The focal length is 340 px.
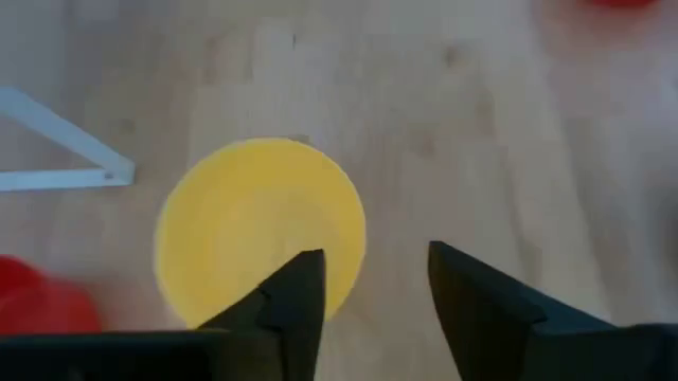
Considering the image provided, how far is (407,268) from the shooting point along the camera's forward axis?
22.7cm

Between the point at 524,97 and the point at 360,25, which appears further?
the point at 360,25

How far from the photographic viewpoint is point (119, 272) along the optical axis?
240mm

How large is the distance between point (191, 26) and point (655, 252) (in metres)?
0.402

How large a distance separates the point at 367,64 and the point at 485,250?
17.4 cm

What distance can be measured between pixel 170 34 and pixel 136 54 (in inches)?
1.39

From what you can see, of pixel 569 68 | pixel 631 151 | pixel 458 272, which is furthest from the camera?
pixel 569 68

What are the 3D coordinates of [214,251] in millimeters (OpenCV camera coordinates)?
(-83, 37, 223)

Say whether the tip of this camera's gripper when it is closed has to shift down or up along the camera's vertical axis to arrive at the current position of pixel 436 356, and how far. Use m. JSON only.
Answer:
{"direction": "down", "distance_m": 0.080}

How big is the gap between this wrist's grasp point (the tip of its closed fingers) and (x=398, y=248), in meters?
0.127

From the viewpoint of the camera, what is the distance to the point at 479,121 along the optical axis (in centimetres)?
26.0

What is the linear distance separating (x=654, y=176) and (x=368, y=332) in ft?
0.738

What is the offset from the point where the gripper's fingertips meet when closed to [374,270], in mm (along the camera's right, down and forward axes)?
(12, 32, 119)

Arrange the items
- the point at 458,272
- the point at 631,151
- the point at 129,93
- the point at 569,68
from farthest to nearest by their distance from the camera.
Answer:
the point at 129,93, the point at 569,68, the point at 631,151, the point at 458,272

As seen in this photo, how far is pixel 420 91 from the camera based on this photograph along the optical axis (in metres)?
0.272

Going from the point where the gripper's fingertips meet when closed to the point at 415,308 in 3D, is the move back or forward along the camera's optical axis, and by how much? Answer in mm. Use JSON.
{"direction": "forward", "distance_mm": 109}

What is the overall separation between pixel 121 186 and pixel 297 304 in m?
0.254

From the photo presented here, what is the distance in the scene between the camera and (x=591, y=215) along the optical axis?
9.06 inches

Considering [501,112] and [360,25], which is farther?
[360,25]

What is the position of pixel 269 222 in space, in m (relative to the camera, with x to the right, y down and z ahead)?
(-0.049, 0.019, 0.232)

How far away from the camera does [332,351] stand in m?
0.213

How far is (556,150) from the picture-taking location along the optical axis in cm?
24.7

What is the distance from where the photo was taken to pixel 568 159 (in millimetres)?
245

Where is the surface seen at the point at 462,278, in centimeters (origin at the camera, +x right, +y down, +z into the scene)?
(2.8, 2.0, 8.0)

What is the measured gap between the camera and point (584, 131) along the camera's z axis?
0.823ft

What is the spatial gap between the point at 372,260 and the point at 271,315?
0.173 m

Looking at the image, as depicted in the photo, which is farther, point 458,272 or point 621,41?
point 621,41
